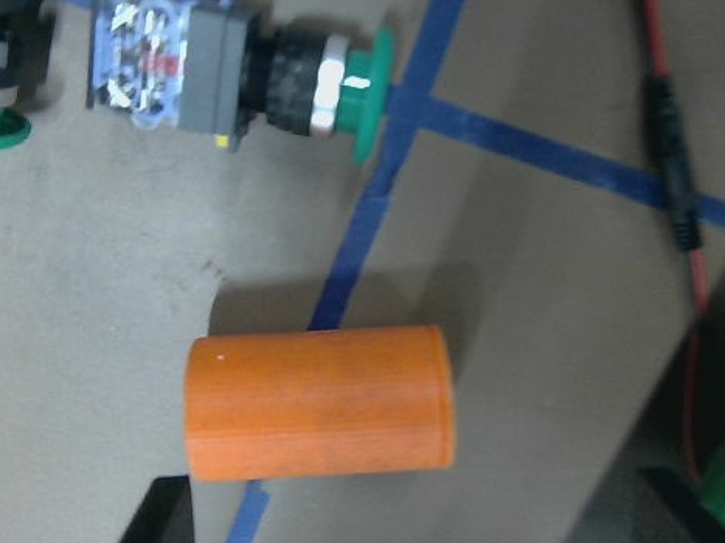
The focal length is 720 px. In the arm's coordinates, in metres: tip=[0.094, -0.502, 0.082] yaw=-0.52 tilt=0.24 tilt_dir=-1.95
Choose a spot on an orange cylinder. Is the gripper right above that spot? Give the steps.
Orange cylinder: pixel (337, 401)
Where the gripper would land: (382, 333)
Error right in the picture ≈ -0.014 m
Error up in the picture ≈ -0.015 m
Picture right, in the arm's axes = (cos(yaw), sin(yaw)) = (cos(-0.52), sin(-0.52)) = (0.868, -0.497)
Picture up, in the arm's axes = (-sin(yaw), cos(yaw)) = (0.497, 0.868)
Move = error right × picture right + error up × picture up = -0.014 × (0.868, -0.497) + (-0.015) × (0.497, 0.868) = (-0.020, -0.006) m
New position = tip + move = (0.094, -0.502) + (-0.020, -0.006) = (0.074, -0.508) m
Length of the move = √((-0.020)² + (-0.006)²) = 0.021 m
Lined up (within 0.02 m)? 0.021 ≥ 0.02, so no
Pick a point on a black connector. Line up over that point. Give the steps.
Black connector: pixel (665, 132)
Where the gripper would land: (382, 333)
Error right in the picture ≈ 0.089 m
Error up in the picture ≈ 0.058 m
Picture right, in the arm's axes = (cos(yaw), sin(yaw)) = (cos(-0.52), sin(-0.52)) = (0.868, -0.497)
Picture up, in the arm's axes = (-sin(yaw), cos(yaw)) = (0.497, 0.868)
Move = error right × picture right + error up × picture up = 0.089 × (0.868, -0.497) + 0.058 × (0.497, 0.868) = (0.106, 0.006) m
New position = tip + move = (0.094, -0.502) + (0.106, 0.006) = (0.200, -0.496) m
Length of the move = √(0.106² + 0.006²) = 0.106 m
Lined up before the move (within 0.02 m)? 0.106 ≥ 0.02, so no
